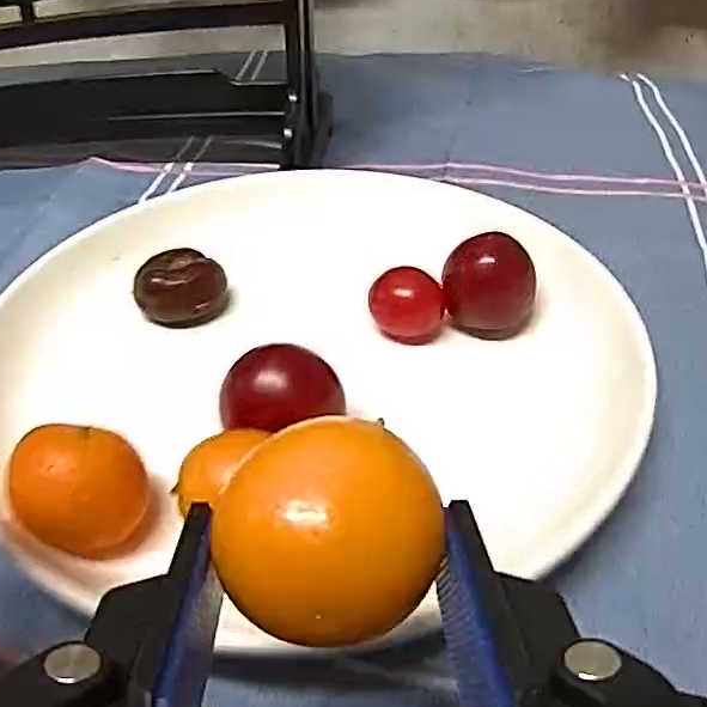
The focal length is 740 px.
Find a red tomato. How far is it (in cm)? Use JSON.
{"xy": [407, 304], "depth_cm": 28.6}
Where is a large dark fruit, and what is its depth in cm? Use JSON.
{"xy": [274, 384], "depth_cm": 22.7}
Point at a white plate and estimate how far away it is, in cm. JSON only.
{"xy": [534, 427], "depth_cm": 25.4}
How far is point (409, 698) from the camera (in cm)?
18.2
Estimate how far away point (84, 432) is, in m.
0.21
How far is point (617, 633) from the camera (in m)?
0.19
